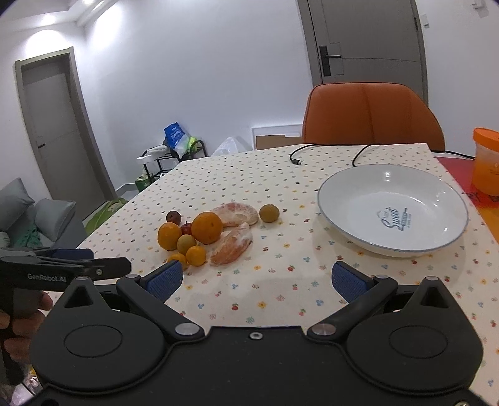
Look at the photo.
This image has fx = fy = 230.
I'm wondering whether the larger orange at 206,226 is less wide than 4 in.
yep
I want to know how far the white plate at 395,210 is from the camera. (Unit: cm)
27.9
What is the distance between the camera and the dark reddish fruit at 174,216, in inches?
13.9
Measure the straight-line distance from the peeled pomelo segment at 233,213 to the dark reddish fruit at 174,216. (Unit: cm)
9.9
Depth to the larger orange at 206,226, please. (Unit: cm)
29.6
